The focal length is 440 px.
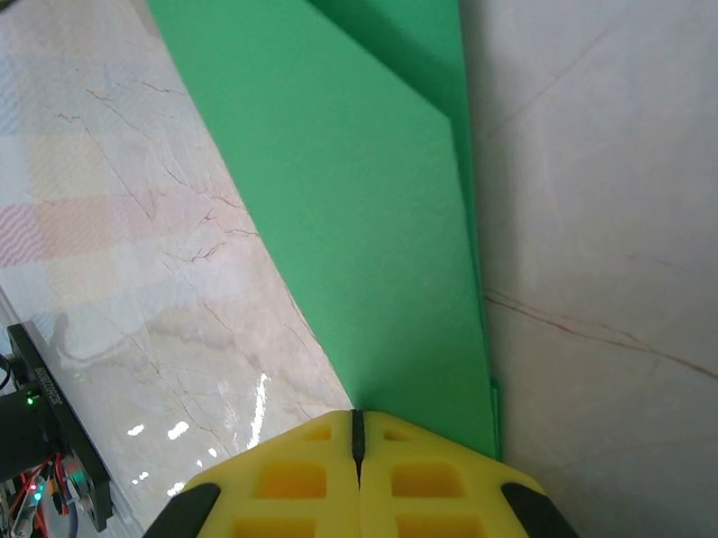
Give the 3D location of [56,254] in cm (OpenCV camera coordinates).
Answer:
(-16.7, -0.9, 24.5)

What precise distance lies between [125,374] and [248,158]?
16.8 cm

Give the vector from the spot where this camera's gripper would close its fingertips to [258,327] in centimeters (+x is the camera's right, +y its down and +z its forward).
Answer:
(-2.7, -2.0, 2.4)

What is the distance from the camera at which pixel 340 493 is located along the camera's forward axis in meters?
0.061

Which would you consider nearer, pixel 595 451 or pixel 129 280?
pixel 595 451

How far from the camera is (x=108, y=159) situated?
0.159 meters

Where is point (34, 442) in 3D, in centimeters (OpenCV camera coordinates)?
(-24.2, 13.0, 33.1)

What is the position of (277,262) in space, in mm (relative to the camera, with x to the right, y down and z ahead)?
(-17, -2, 96)

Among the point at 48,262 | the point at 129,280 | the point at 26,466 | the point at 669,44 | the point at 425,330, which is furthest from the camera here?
the point at 26,466

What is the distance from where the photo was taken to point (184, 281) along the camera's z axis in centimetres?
14.0

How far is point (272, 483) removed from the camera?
7.0cm

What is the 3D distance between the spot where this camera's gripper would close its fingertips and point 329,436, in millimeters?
16

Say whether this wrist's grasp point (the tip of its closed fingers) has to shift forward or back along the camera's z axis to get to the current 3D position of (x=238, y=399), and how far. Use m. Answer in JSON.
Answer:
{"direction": "forward", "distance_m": 0.042}

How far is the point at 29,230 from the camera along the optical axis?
277 mm

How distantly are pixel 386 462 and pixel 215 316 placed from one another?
8.0 centimetres

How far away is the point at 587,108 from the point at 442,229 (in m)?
0.024

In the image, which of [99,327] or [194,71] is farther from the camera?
[99,327]

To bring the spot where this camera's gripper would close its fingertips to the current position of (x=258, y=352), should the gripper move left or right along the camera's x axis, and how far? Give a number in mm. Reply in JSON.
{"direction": "left", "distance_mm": 27}

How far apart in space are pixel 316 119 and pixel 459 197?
0.028m

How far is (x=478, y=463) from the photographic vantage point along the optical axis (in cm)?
6.8

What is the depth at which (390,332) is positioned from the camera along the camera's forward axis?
7.8cm

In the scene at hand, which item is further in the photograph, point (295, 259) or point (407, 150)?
point (295, 259)

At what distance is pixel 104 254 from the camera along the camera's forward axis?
0.187 m

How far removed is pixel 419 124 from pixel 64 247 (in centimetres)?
23.2

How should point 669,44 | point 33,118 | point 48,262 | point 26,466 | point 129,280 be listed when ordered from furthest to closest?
point 26,466 → point 48,262 → point 33,118 → point 129,280 → point 669,44

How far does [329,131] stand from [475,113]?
0.078ft

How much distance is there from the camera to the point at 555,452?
6.6 centimetres
